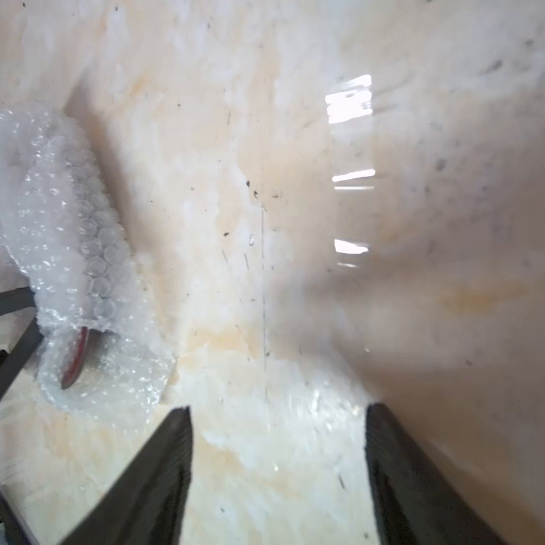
What is the Euclidean distance from the gripper fingertips to the plate near (80,356)? I need it in cm. 13.9
